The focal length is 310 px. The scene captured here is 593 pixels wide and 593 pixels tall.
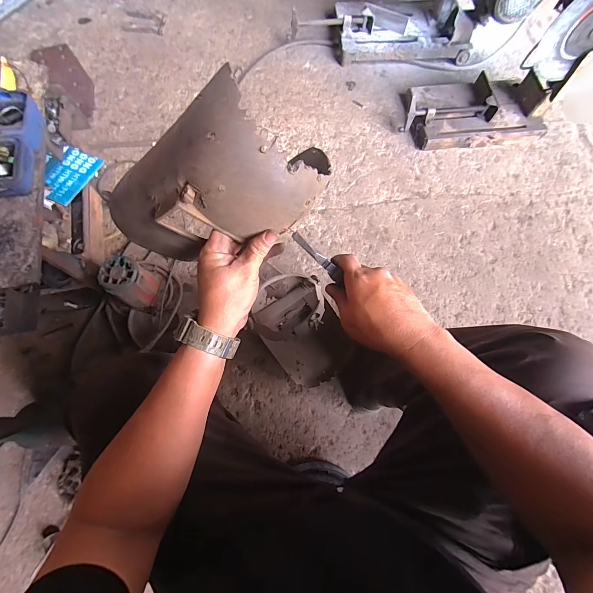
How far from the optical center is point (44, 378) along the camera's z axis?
82.5cm

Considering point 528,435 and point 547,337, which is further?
point 547,337

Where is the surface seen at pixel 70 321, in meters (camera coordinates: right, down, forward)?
(-0.646, 0.071, 0.894)

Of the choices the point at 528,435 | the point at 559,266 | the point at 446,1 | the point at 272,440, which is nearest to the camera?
the point at 528,435

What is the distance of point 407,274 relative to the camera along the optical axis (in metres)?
0.961

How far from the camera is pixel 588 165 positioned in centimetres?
109.3

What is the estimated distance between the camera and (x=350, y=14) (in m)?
1.211

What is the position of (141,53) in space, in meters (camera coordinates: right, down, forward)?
(-0.616, -0.970, 1.247)

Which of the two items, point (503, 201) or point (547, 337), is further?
point (503, 201)

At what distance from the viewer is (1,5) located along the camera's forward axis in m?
1.235

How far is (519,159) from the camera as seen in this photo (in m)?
1.098

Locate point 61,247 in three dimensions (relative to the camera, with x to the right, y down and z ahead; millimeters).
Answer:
(-616, -129, 820)

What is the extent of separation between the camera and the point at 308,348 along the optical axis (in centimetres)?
84.0

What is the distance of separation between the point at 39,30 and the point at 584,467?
2034mm

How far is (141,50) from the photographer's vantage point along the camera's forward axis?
1.250m

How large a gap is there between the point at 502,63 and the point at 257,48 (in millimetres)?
981

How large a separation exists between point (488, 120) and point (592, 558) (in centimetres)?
124.4

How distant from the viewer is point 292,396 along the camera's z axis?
83.5 cm

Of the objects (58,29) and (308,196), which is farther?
(58,29)

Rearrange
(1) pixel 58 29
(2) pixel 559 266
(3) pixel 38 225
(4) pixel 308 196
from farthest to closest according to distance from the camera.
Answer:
(1) pixel 58 29
(2) pixel 559 266
(3) pixel 38 225
(4) pixel 308 196

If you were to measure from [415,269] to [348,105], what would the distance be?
692 mm

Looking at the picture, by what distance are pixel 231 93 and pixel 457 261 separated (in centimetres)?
88.8

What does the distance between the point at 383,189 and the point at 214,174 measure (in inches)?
34.46
